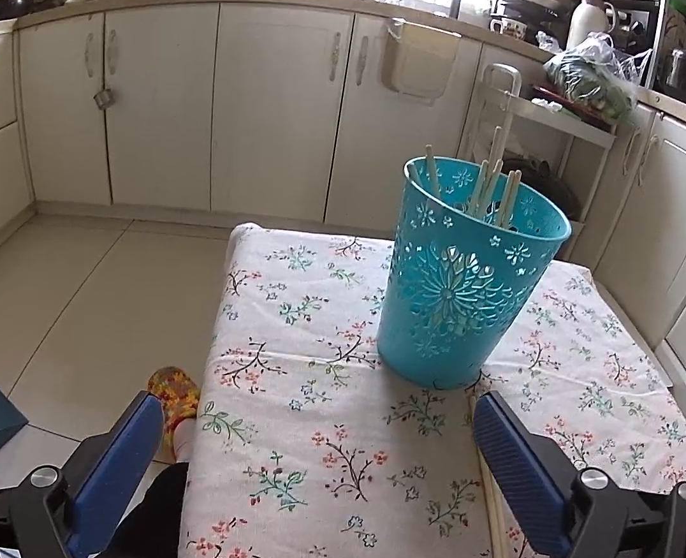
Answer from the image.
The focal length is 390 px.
Operator: which one closer to camera, pixel (178,384) or pixel (307,490)?
Robot: Pixel (307,490).
Operator: How far away from the viewer does pixel (205,324) sit? A rough figure will do.
Robot: ~90 centimeters.
Operator: How far is pixel (24,222) from me, looking through this camera? A rough figure will do.
Robot: ~109 centimeters.
Operator: Report the depth value at pixel (461,342). A rough figure will do.
Robot: ~27 centimeters.
Operator: Distance to pixel (178,350) exceeds distance to pixel (490,258) by how much? A rough figure will do.
Robot: ~60 centimeters.
